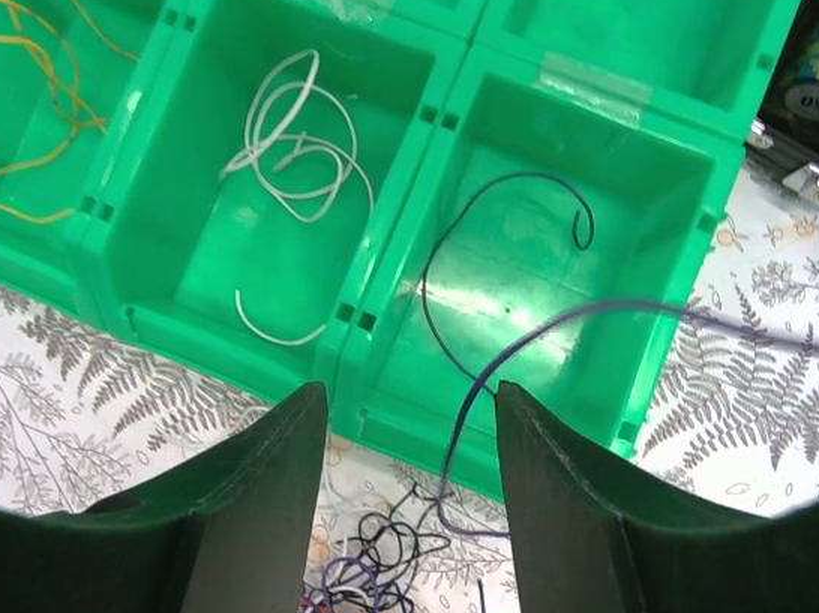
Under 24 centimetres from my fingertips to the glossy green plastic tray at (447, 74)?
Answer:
Yes.
